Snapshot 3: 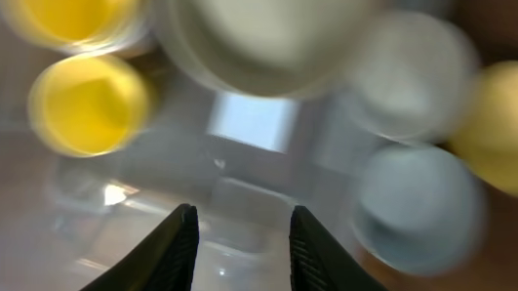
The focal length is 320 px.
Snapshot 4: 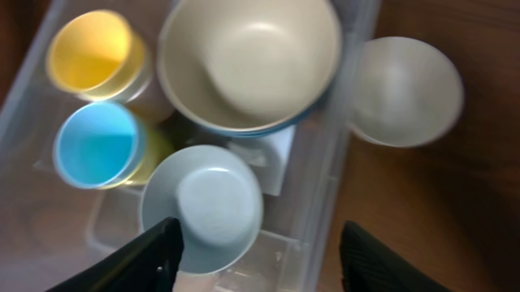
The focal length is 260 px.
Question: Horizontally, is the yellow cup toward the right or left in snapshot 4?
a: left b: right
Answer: a

